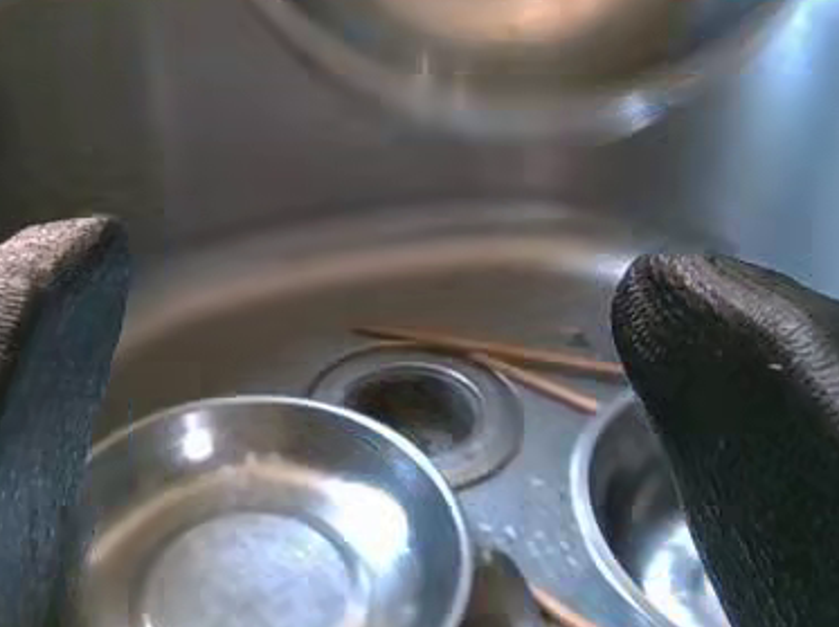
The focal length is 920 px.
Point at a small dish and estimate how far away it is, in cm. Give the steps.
Location: (253, 565)
Edges: (84, 559), (471, 559)
Size in the image = 471 - 84 = 387 px
True size ≈ 14.8 cm
Distance from the camera = focal length · true size / size in the image = 920 · 14.8 / 387 = 35.2 cm
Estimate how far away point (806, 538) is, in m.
0.068
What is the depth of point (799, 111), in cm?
44.2
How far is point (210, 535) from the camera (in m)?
0.380
